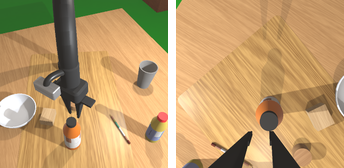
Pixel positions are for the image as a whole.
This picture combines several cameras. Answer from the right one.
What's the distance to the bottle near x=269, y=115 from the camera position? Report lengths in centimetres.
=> 19.3 cm
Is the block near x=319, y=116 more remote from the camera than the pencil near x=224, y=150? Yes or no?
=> no
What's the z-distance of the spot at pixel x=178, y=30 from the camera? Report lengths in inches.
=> 14.1 in
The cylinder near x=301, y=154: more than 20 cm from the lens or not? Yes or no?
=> yes
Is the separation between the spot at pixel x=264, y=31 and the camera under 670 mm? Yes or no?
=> yes
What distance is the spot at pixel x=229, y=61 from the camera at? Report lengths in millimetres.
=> 343 mm
